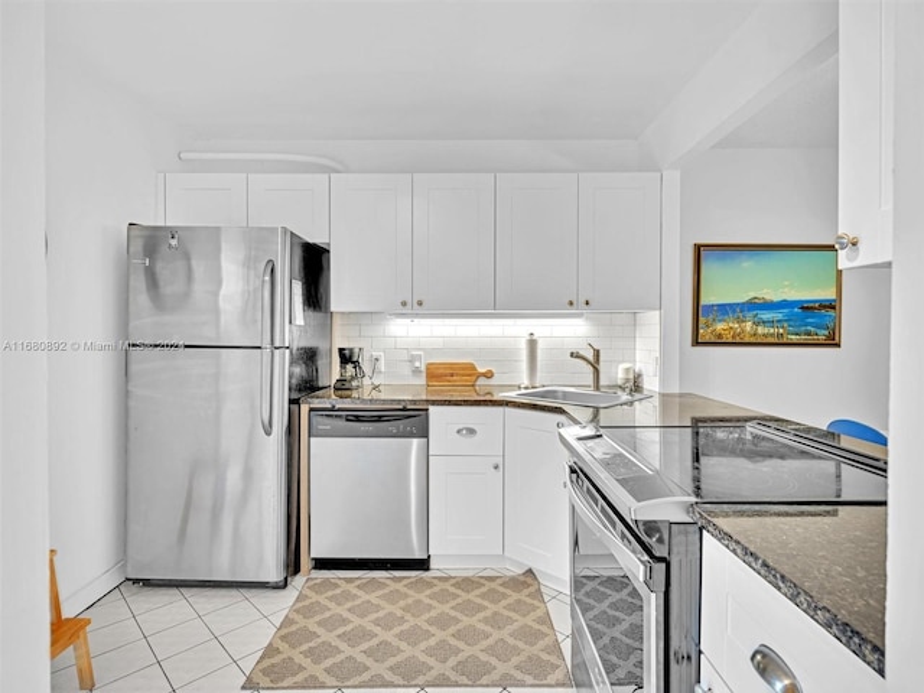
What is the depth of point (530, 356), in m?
3.678
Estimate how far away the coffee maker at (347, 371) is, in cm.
352.7
